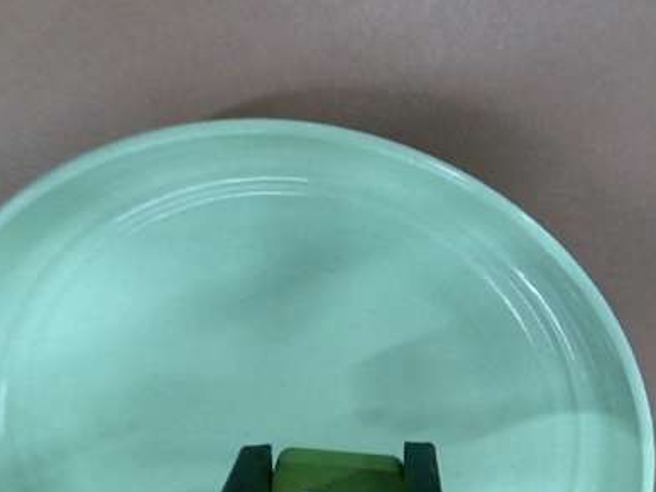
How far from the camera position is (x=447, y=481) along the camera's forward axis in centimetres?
19.1

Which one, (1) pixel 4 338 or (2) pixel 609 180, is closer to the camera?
(2) pixel 609 180

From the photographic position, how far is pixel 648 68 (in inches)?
6.15

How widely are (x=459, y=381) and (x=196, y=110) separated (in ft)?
0.335

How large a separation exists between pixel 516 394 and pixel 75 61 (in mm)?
147

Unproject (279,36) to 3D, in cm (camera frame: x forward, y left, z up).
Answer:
(16.4, 1.2, 5.2)

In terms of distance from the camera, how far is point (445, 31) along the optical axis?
159 millimetres

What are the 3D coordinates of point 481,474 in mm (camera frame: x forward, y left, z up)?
(190, -45, -67)

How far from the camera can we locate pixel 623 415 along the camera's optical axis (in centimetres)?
15.9

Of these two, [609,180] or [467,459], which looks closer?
[609,180]

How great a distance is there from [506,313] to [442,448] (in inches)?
1.83

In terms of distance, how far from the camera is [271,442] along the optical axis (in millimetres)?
194

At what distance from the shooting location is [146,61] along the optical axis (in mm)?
169

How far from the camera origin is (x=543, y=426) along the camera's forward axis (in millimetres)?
181

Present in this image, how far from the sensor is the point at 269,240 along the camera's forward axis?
17.6 cm

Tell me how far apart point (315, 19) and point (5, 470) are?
15.6 centimetres

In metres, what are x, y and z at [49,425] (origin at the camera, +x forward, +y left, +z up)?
(0.198, 0.081, -0.053)

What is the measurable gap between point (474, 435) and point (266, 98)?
11.0 cm

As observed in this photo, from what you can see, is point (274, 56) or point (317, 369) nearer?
point (274, 56)

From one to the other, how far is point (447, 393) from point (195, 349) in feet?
0.237

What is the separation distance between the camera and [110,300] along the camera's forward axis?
0.610 ft
